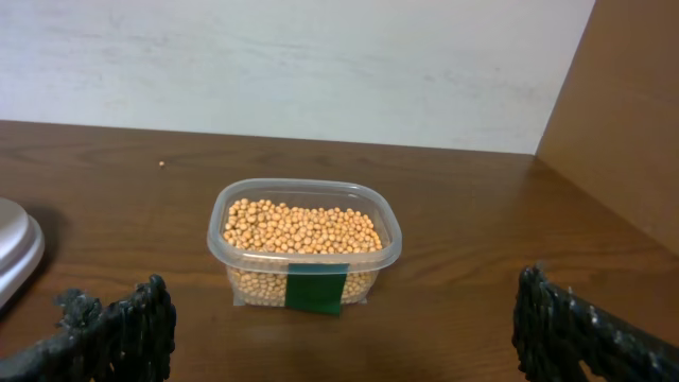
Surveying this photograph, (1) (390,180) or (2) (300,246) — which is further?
(1) (390,180)

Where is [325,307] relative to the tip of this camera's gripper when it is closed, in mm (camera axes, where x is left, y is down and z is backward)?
(9, 65, -197)

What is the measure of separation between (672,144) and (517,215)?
0.727ft

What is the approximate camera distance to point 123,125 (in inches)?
22.13

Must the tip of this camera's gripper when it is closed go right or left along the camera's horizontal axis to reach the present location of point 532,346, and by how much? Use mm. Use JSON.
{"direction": "right", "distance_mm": 47}

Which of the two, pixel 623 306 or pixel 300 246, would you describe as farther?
pixel 623 306

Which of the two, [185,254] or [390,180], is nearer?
[185,254]

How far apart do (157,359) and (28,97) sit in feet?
2.061

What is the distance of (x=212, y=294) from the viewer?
0.303 meters

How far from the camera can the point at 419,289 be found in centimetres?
33.9

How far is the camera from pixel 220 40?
0.520m

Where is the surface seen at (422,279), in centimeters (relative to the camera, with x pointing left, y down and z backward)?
(-8.9, 9.3, -35.2)

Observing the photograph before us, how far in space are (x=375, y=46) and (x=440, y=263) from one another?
366mm

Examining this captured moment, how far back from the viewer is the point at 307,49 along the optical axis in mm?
545

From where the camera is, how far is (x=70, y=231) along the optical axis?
347 mm

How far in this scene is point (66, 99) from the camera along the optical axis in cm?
52.8

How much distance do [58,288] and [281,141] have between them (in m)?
0.382

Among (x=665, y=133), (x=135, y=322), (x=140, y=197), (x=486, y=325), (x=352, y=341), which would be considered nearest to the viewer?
(x=135, y=322)

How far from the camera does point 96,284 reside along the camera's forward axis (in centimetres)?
29.6

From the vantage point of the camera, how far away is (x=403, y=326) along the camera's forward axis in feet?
0.980

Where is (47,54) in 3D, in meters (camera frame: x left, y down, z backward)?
(0.419, -0.195, -0.494)

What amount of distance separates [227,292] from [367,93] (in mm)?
415

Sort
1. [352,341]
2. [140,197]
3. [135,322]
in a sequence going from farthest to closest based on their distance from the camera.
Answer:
[140,197] > [352,341] > [135,322]

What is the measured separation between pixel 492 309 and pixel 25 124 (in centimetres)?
70.7

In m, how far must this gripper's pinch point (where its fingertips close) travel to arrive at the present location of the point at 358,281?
0.195

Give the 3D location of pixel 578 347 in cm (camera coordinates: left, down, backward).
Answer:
(-4.7, 3.1, -6.6)

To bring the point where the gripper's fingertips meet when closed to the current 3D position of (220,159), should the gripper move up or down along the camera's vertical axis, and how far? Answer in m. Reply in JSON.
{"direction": "up", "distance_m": 0.079}
